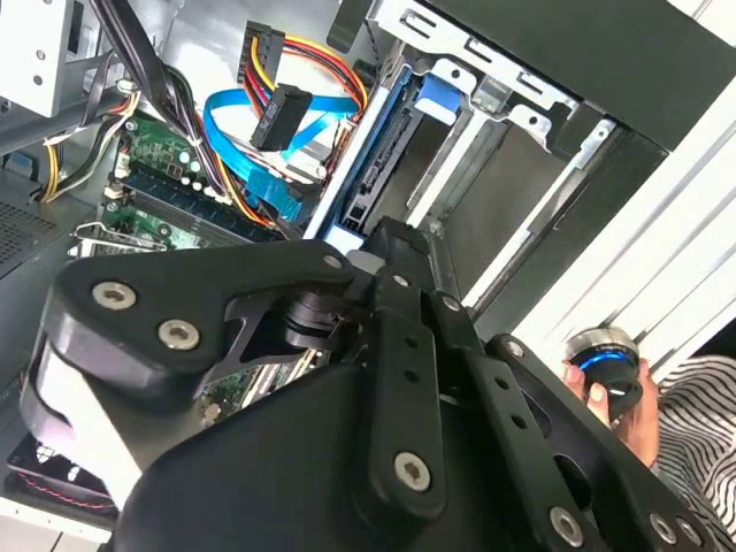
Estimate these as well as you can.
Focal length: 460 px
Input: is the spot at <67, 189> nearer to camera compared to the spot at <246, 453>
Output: nope
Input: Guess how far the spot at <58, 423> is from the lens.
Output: around 71 mm
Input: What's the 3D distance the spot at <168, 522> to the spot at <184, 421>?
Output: around 20 mm
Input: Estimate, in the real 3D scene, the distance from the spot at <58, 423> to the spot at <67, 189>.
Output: around 340 mm
